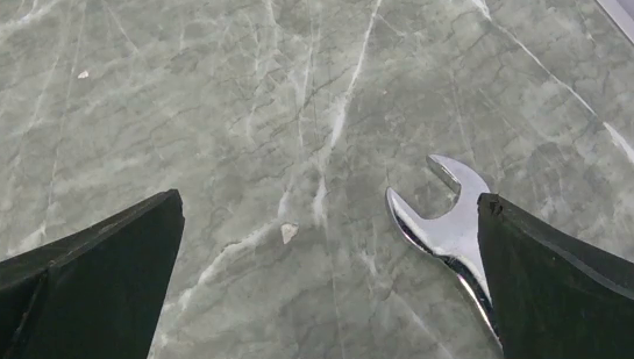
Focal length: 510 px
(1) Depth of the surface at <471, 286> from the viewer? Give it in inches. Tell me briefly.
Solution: The depth of the surface at <471, 286> is 7.9 in.
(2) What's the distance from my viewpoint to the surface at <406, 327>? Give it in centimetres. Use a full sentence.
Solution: The surface at <406, 327> lies at roughly 19.9 cm from the camera.
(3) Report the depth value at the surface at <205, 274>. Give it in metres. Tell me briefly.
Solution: The surface at <205, 274> is at a depth of 0.211 m.
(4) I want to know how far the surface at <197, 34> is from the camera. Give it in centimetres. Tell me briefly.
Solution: The surface at <197, 34> sits 26.3 cm from the camera.
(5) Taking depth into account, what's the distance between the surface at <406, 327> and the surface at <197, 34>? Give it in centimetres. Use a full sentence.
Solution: The direct distance between the surface at <406, 327> and the surface at <197, 34> works out to 17.7 cm.
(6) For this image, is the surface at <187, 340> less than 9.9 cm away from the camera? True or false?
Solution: False.
